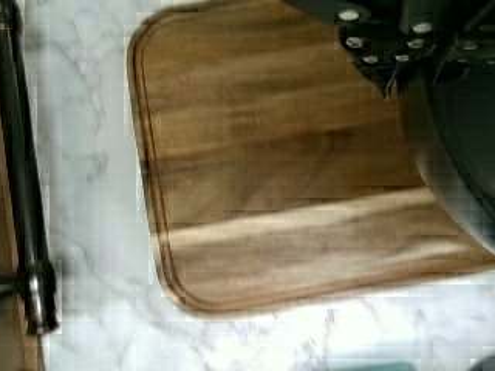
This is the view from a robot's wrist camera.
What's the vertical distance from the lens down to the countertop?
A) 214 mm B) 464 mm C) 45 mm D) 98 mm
B
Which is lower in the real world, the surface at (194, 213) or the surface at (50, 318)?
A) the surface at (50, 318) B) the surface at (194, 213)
B
